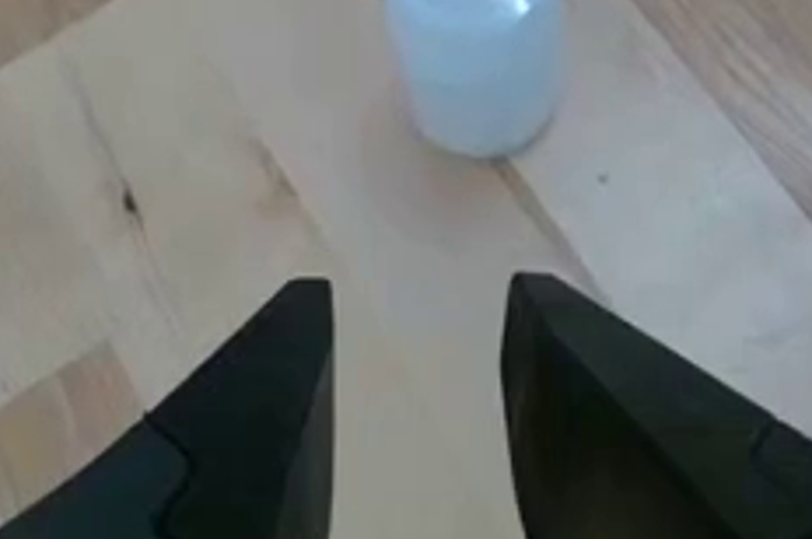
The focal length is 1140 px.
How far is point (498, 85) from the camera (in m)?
0.216
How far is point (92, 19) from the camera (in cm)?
28.4
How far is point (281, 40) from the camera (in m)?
0.273
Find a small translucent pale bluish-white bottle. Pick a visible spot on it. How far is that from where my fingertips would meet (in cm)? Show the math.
Where the fingertips would meet: at (422, 325), depth ≈ 10.9 cm
Small translucent pale bluish-white bottle: at (477, 5), depth ≈ 19.9 cm
Forward = object depth − fingertip depth = 19.9 − 10.9 = 9.0 cm
Right of the fingertips ≈ 1.9 cm
Down from the fingertips ≈ -4.0 cm
Straight-line distance = √(forward² + right² + down²) = √(9.0² + 1.9² + (-4.0)²) = 10.0 cm
